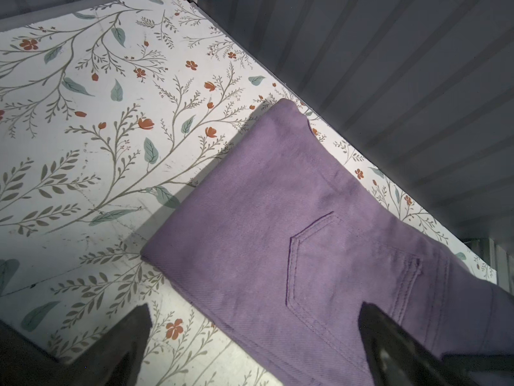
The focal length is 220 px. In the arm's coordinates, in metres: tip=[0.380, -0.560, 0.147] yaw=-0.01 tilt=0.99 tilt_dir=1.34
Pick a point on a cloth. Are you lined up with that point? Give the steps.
Cloth: at (280, 245)
Going straight down, the gripper lands at: (211, 318)
Error right in the image ≈ 0.062 m
Error up in the image ≈ 0.060 m
Image right, in the arm's axes = (cos(yaw), sin(yaw)) = (cos(-0.01), sin(-0.01)) = (1.000, -0.010)
Image up, in the arm's axes = (-sin(yaw), cos(yaw)) = (0.010, 1.000)
Move = error right × image right + error up × image up = 0.062 × (1.000, -0.010) + 0.060 × (0.010, 1.000) = (0.063, 0.059) m
Goal = tip + move = (0.380, -0.560) + (0.063, 0.059) = (0.443, -0.501) m
Length of the move = √(0.063² + 0.059²) = 0.086 m
Lined up (within 0.02 m)? 0.086 ≥ 0.02, so no
